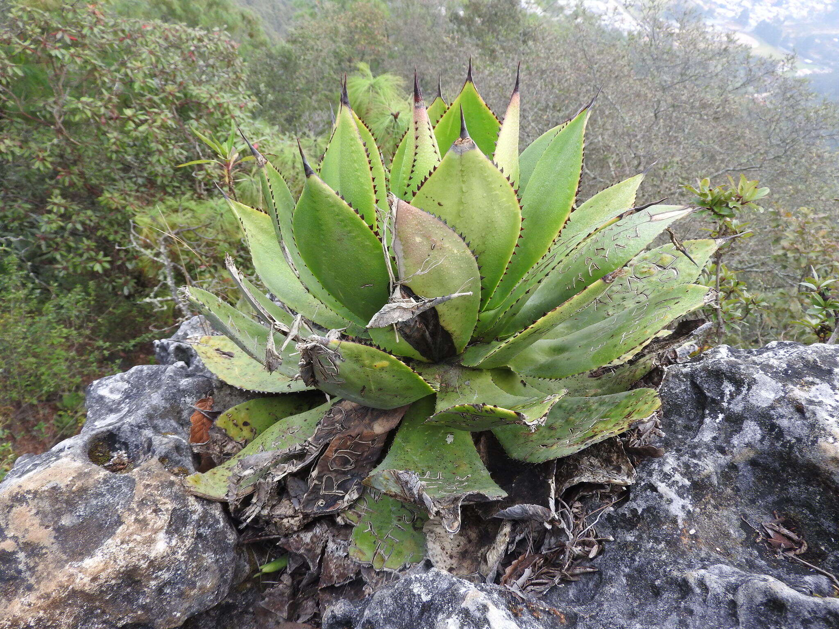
Calculate the distance from the green agave leaf near (604, 300) to the agave rosette near (441, 313).
around 0.229 m
the brown dead leaf on ground near (200, 421) broader than 0.07 m
no
distance camera the brown dead leaf on ground near (200, 421)
around 0.779 m
In the real world, how long is the green agave leaf near (604, 300)?
around 0.345 m
Need to know how long the agave rosette near (441, 313) is before moving on.
around 0.651 m
